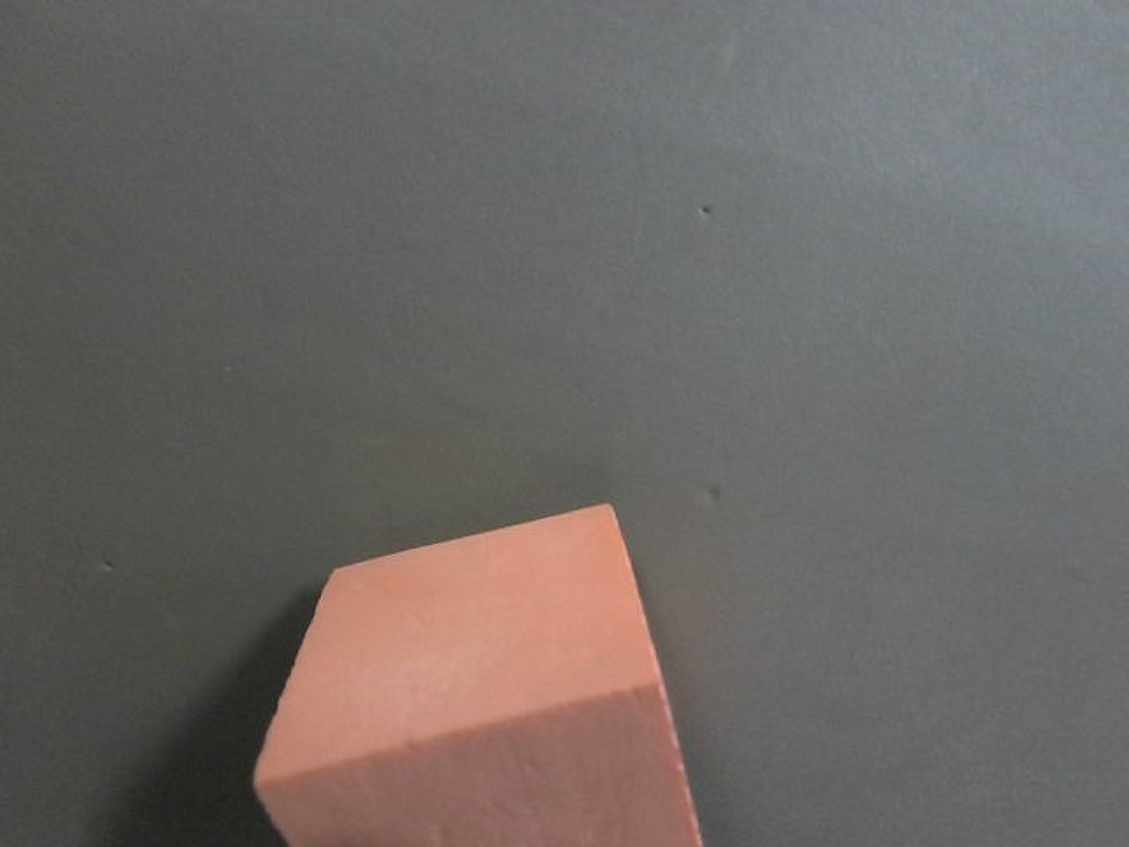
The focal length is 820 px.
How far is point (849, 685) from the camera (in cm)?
20.3
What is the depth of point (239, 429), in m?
0.189
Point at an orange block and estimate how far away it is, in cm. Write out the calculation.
Location: (471, 701)
Endpoints: (256, 769), (658, 673)
Apparent size = √((658 − 256)² + (769 − 673)²) = 413 px
Physical size ≈ 6.1 cm
Distance from the camera = focal length × physical size ÷ apparent size = 820 × 6.1 ÷ 413 = 12.1 cm
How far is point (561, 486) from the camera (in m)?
0.195
